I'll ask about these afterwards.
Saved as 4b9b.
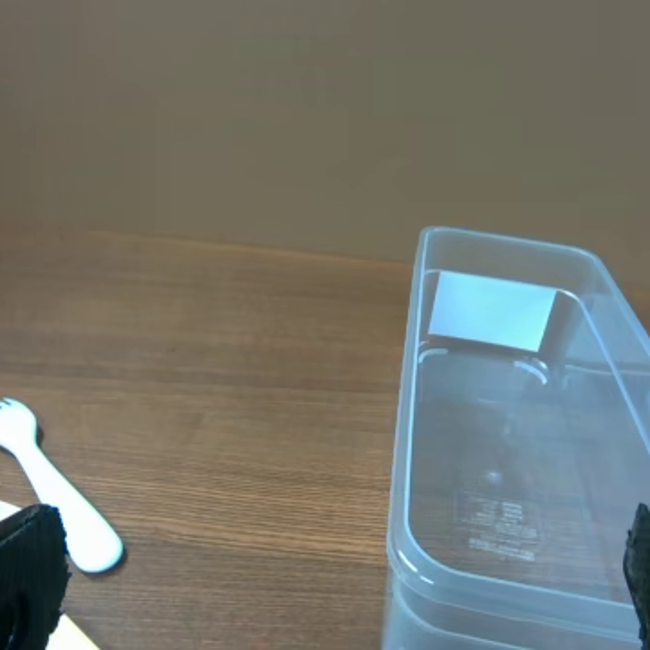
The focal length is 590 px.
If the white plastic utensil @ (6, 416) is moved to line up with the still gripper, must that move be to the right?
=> yes
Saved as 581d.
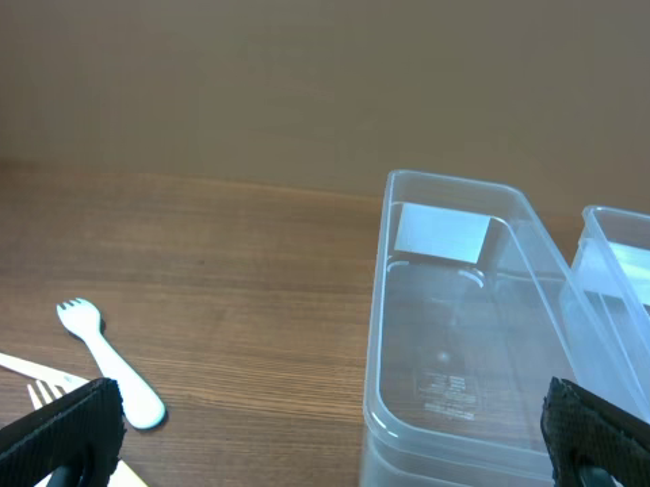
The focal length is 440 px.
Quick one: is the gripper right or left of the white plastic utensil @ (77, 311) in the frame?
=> right
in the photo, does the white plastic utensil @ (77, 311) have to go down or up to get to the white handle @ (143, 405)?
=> down
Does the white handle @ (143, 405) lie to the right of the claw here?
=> no
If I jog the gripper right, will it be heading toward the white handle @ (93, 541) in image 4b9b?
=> no
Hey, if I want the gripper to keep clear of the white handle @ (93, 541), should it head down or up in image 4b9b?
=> up
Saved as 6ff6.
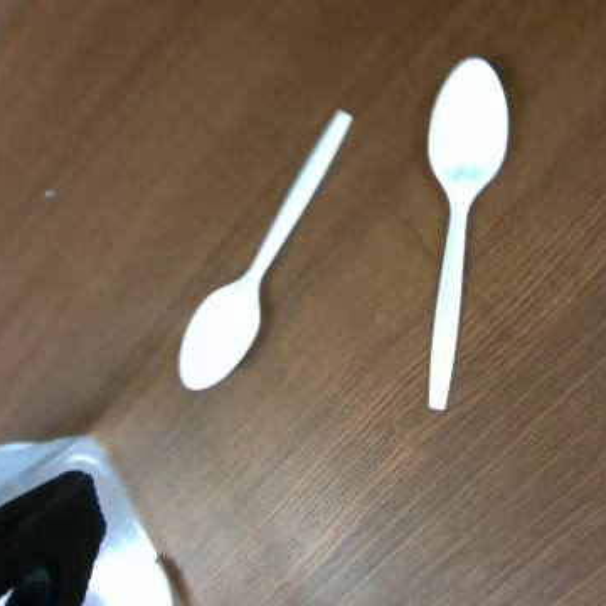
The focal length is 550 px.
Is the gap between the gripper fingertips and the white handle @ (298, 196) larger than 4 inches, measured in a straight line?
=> yes
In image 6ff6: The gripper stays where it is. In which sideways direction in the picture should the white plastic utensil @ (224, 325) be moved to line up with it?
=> right
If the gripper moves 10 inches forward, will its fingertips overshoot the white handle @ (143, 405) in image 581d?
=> yes
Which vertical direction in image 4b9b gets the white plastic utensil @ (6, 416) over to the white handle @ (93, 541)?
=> down
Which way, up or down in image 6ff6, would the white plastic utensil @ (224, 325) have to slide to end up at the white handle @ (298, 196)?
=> up
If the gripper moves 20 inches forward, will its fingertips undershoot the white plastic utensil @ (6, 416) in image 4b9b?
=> no
